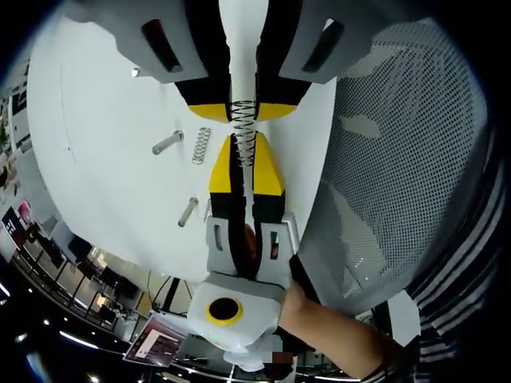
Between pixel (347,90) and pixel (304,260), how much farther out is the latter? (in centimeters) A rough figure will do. 14 cm
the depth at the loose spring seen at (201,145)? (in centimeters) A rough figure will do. 22 cm
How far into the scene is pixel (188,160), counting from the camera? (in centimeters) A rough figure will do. 23 cm
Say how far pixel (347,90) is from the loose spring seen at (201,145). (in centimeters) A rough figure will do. 22 cm
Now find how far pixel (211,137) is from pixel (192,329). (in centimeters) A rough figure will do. 72 cm
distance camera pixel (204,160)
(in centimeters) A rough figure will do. 23 cm
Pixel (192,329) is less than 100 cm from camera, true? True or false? true
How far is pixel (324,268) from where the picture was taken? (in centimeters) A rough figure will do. 26 cm
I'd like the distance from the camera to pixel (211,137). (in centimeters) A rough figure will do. 21 cm
